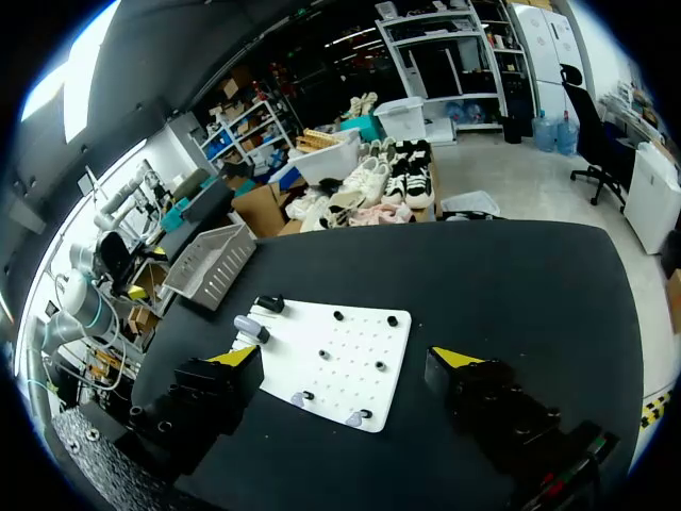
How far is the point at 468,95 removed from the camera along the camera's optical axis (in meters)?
1.73

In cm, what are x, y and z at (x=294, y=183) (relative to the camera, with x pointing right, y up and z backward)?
(-50.8, 83.5, -209.1)

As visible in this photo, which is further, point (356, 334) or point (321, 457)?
point (356, 334)

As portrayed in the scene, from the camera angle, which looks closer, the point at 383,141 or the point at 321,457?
the point at 321,457

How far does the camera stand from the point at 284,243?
0.54 meters

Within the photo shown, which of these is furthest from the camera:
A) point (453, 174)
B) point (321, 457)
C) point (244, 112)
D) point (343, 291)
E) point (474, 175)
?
point (244, 112)

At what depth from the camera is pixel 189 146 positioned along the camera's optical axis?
349.8 cm

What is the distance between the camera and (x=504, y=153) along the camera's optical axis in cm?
168.4

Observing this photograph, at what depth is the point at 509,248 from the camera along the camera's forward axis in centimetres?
27.8

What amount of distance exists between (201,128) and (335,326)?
18.419 feet

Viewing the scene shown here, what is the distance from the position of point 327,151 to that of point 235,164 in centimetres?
357.6

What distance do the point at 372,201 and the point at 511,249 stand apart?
2.245 ft

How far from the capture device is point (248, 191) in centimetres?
284.4

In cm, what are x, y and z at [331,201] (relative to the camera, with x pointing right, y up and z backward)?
(-5.3, 25.3, -84.1)

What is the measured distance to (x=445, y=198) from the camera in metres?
1.59

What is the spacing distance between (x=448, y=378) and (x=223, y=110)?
4.45 meters

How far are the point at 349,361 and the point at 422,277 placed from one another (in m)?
0.16

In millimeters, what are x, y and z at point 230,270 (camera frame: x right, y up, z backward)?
(-290, -9, -516)

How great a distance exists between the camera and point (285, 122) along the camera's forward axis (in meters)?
2.92

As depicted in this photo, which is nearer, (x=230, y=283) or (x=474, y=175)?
(x=230, y=283)

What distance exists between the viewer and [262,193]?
151.6 centimetres

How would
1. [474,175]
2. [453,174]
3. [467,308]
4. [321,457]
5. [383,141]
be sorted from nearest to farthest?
[321,457] < [467,308] < [383,141] < [474,175] < [453,174]

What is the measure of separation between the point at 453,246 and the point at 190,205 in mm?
1481
